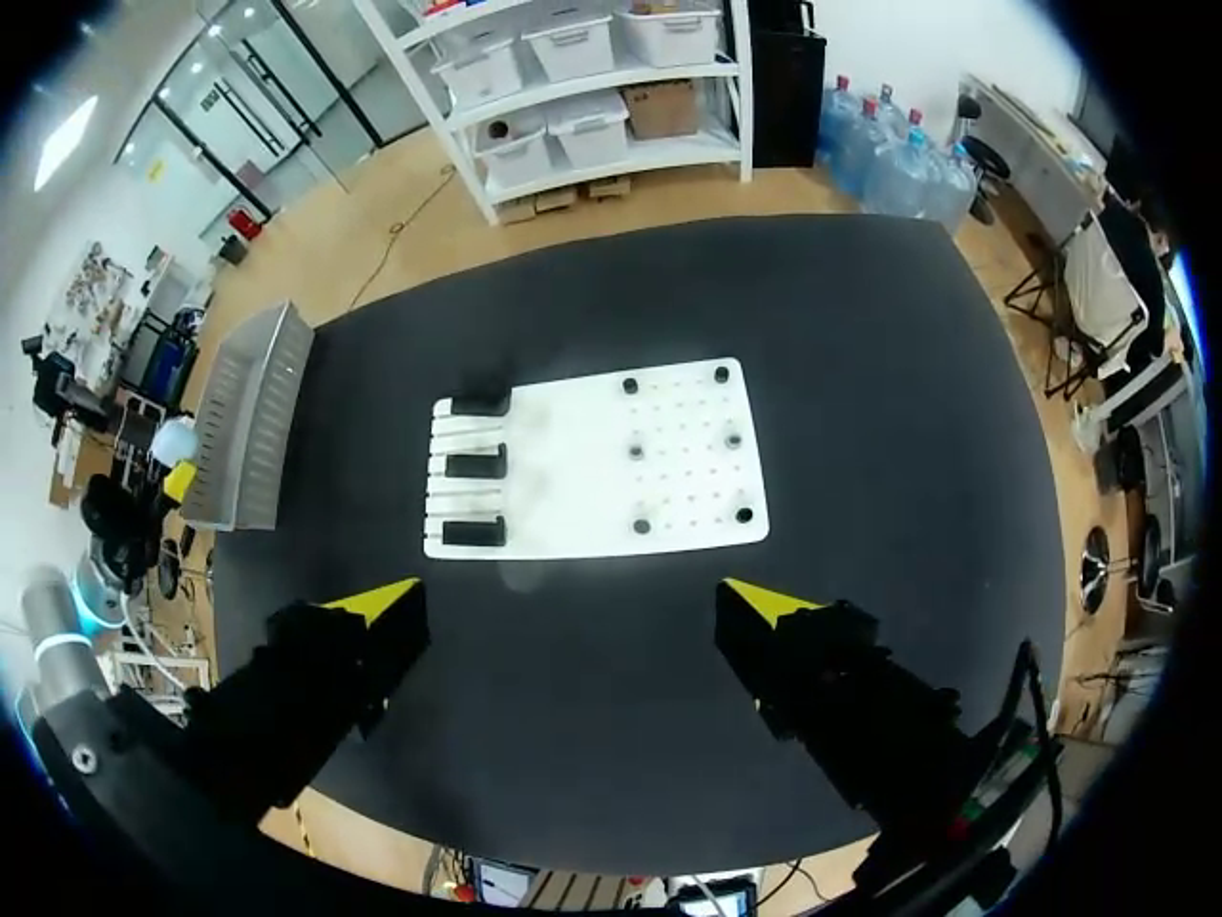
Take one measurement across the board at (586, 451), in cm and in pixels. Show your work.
Physical size ~ 15.7 cm
Opposite edges: (578, 377), (598, 556)
Apparent size = sqrt((598 - 578)**2 + (556 - 377)**2) = 180 px
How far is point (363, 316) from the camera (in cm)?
48.7
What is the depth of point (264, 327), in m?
0.477
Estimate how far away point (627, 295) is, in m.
0.388
